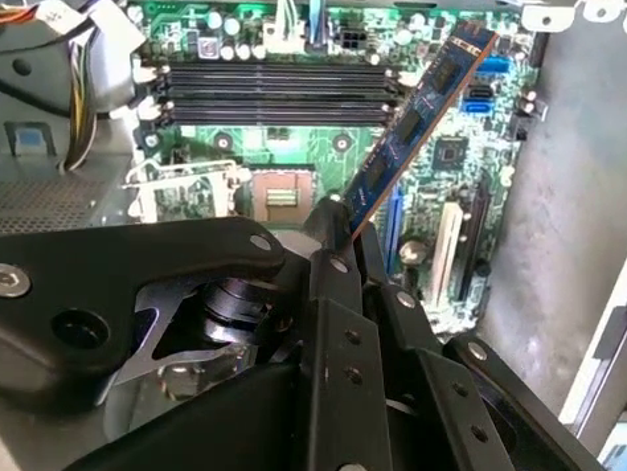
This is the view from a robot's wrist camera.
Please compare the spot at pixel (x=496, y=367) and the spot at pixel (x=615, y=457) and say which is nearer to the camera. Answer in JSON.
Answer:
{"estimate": "spot at pixel (x=496, y=367)"}
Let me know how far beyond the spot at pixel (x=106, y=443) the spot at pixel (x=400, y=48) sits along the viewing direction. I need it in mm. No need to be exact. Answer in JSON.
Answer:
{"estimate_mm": 246}
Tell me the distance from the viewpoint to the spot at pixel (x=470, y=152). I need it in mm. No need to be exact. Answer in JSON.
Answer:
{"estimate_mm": 347}
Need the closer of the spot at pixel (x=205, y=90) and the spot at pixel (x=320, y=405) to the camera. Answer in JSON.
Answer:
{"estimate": "spot at pixel (x=320, y=405)"}
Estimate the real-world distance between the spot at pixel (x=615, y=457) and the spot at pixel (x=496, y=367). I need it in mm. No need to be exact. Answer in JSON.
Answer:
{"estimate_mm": 496}
